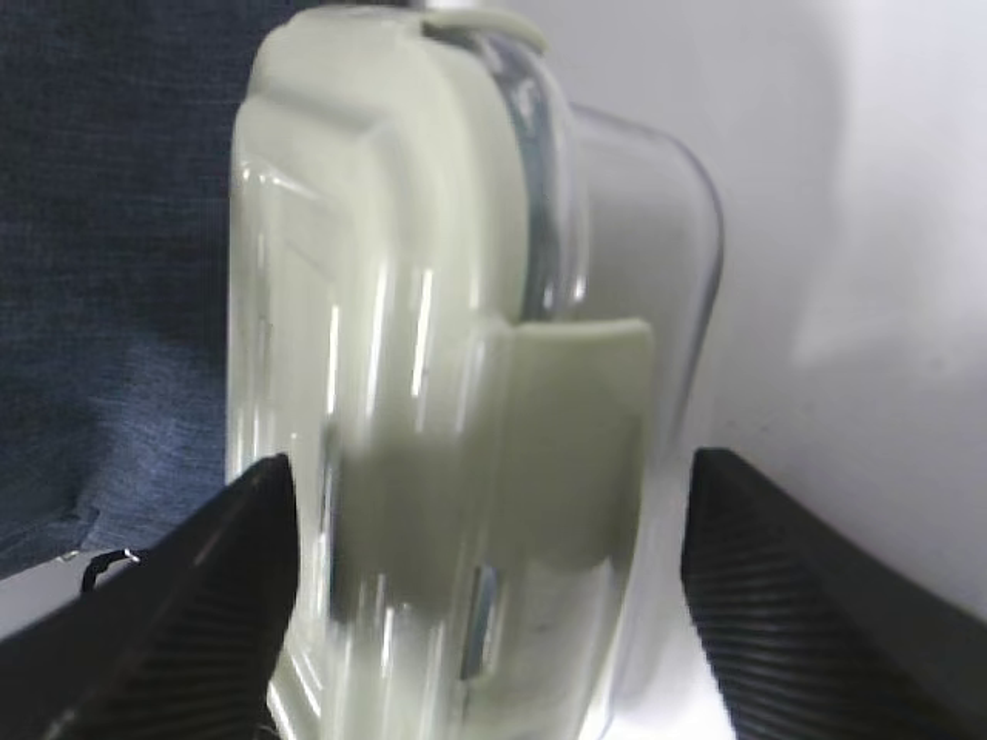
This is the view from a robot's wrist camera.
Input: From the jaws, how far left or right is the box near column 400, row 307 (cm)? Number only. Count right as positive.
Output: -1.2
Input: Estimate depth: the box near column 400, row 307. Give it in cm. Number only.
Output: 9.8
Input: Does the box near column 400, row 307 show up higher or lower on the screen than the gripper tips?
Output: higher
